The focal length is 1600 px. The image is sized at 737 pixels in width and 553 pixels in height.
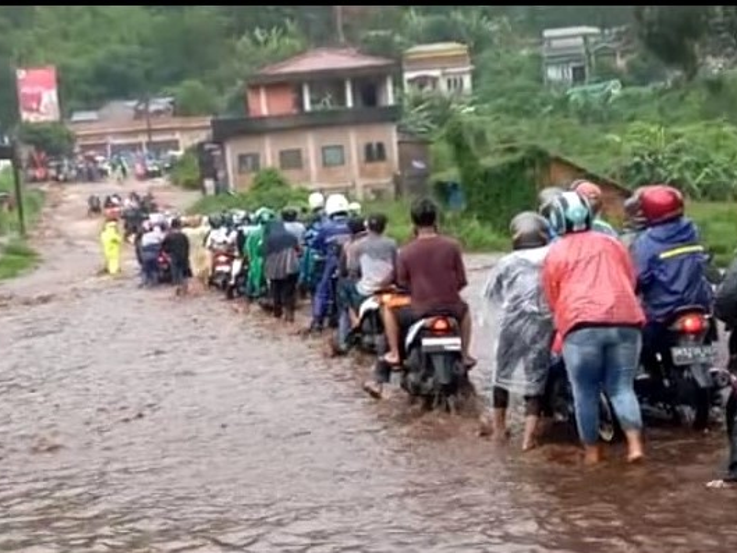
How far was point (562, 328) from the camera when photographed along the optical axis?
30.2 feet

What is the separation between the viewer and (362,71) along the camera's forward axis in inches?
2729

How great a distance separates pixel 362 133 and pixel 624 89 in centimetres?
1031

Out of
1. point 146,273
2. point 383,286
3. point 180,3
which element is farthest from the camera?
point 146,273

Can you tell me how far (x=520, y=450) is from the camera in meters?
10.2

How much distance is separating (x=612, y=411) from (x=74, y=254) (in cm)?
4076

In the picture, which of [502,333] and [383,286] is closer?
[502,333]

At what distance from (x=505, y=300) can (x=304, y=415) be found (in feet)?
10.5

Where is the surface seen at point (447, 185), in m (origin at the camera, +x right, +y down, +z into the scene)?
(2.17, -2.48, 43.92)

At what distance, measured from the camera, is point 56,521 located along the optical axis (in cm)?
923

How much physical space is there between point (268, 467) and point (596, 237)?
2.82 metres

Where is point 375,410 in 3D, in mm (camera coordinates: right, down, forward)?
(56, 1072, 12852)

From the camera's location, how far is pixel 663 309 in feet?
32.4

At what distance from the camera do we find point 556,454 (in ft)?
32.4

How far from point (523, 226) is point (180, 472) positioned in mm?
2802

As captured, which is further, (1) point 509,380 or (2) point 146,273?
(2) point 146,273

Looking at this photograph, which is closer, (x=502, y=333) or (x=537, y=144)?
(x=502, y=333)

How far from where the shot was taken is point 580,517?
821 centimetres

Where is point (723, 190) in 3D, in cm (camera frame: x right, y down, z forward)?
(946, -230, 4278)

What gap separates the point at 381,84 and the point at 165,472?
60099 mm

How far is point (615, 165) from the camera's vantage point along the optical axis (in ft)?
140

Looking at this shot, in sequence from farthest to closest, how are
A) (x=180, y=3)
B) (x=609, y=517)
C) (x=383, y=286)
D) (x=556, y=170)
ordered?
(x=556, y=170) > (x=383, y=286) > (x=609, y=517) > (x=180, y=3)

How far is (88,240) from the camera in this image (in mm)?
54689
